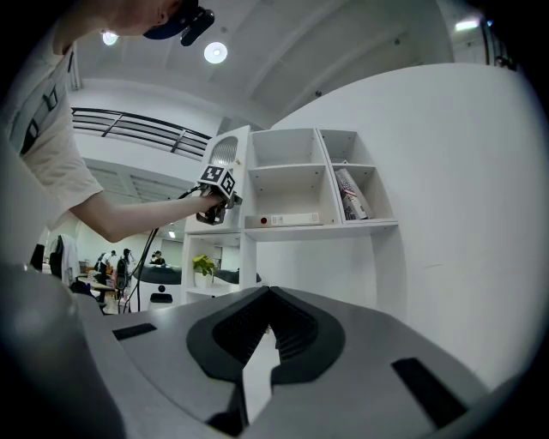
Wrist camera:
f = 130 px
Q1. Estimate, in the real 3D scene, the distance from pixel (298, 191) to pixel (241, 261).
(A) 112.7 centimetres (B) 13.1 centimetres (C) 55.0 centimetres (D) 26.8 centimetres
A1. C

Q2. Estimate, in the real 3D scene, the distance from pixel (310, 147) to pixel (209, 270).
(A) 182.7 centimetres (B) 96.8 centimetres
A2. B

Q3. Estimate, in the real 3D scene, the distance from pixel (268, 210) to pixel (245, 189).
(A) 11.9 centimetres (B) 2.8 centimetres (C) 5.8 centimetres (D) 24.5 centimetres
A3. D

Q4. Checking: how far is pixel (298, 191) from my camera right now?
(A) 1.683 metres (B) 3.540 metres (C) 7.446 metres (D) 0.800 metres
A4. D

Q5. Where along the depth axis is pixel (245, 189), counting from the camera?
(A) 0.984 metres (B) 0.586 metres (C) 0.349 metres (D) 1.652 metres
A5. B

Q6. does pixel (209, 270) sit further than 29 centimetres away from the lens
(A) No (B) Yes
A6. B

